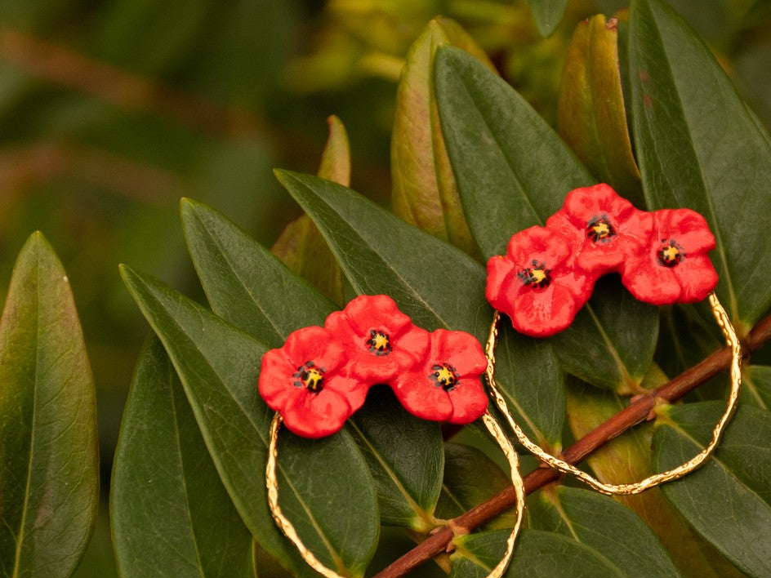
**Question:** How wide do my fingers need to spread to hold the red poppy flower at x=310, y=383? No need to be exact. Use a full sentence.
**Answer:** From the image, the width of the red poppy flower at x=310, y=383 is estimated at 14 millimeters.

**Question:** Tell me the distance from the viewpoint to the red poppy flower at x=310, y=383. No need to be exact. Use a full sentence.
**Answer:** The estimated depth of the red poppy flower at x=310, y=383 from the camera is 200 millimeters.

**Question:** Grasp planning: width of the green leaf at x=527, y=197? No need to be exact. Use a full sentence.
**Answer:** The breadth of the green leaf at x=527, y=197 is about 19 millimeters.

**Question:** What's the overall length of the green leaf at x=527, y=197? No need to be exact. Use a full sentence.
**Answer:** Physically, the green leaf at x=527, y=197 is about 59 millimeters in length.

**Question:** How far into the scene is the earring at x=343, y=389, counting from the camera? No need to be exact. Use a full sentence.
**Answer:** The earring at x=343, y=389 sits 204 millimeters from the camera.

